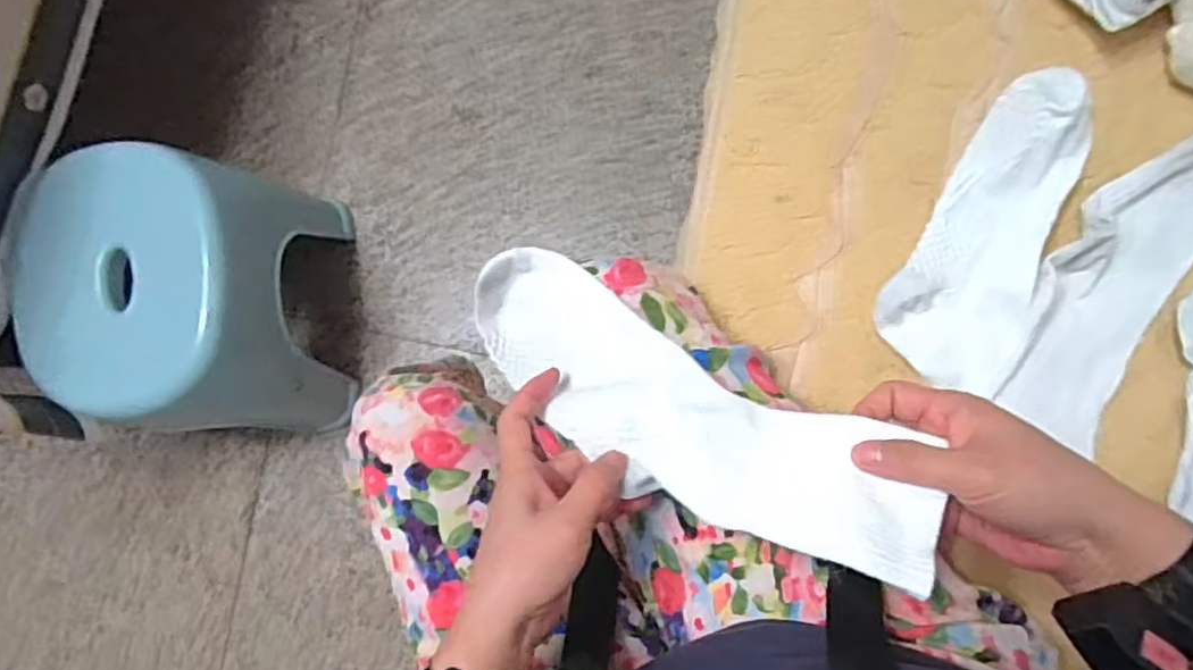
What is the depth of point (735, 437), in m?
0.385
